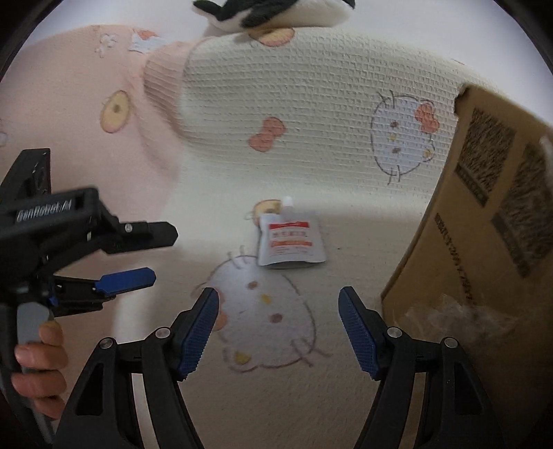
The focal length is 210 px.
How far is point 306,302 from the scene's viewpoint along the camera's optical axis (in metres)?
0.195

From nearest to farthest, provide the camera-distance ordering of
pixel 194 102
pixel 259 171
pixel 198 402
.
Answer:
pixel 198 402 < pixel 194 102 < pixel 259 171

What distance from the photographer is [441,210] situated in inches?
3.44

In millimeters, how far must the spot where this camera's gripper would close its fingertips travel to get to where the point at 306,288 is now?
83

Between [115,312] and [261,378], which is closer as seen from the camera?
[261,378]

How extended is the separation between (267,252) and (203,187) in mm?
168

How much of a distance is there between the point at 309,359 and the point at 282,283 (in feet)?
0.266

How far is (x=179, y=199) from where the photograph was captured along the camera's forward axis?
306mm

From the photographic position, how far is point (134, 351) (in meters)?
0.062

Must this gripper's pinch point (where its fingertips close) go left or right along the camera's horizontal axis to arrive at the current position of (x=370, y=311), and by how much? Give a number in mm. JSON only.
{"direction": "right", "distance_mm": 42}

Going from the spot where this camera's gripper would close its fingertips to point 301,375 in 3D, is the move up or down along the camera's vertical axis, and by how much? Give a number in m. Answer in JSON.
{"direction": "down", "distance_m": 0.082}

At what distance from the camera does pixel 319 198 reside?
0.968 ft

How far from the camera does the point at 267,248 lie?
0.762 feet

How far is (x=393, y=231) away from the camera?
9.60 inches

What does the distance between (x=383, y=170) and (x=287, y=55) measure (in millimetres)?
205

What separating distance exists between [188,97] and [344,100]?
20.8 centimetres

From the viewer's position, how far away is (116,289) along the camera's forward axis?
137 millimetres

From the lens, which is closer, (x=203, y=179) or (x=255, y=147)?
(x=255, y=147)

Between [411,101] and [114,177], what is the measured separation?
42.4cm

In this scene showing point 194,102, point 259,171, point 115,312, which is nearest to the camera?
point 115,312

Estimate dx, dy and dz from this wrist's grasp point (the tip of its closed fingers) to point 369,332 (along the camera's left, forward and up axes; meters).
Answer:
(-0.036, -0.055, -0.004)

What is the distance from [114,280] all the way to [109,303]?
0.101m

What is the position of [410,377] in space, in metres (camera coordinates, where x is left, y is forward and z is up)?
(-0.043, 0.047, -0.047)

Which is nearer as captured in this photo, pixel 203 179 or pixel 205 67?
pixel 205 67

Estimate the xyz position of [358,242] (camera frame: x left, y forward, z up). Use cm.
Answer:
(-9.5, 23.8, -1.2)

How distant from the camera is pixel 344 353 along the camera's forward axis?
0.513 ft

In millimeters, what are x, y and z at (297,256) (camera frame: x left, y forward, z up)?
(-20, 220, -24)
